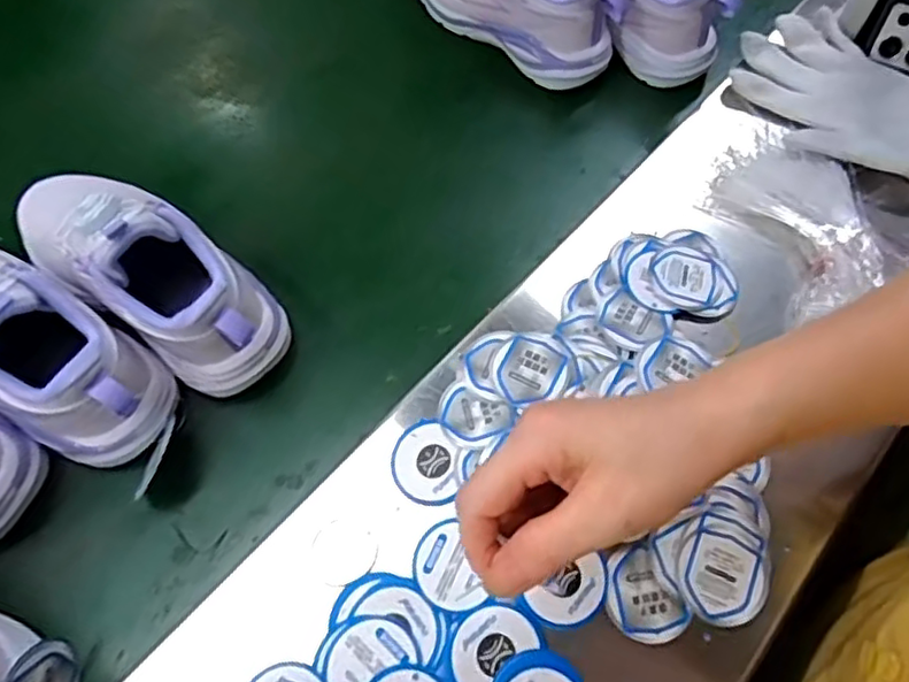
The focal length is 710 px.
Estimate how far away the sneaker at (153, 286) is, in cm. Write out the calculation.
Edge pixels: (37, 182), (273, 370)
Actual size across the view ~ 19.0 cm
Size in pixels = sqrt((273 - 37)**2 + (370 - 182)**2) = 302 px
Distance from the camera = focal length * actual size / size in pixels = 710 * 19.0 / 302 = 44.7 cm
